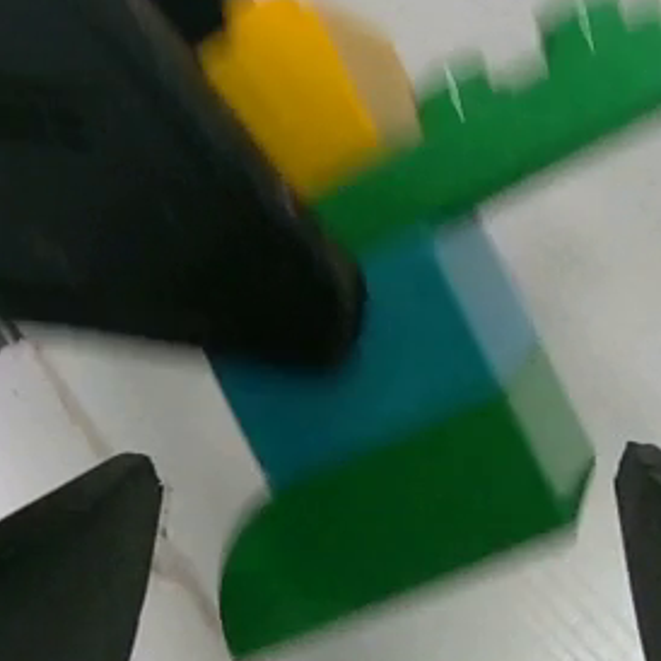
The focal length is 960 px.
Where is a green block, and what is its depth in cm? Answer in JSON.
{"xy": [493, 478], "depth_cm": 10.7}
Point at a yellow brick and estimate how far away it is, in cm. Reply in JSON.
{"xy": [309, 75], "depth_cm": 10.4}
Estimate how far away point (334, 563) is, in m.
0.11
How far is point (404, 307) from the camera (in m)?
0.11
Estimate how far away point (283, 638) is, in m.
0.12
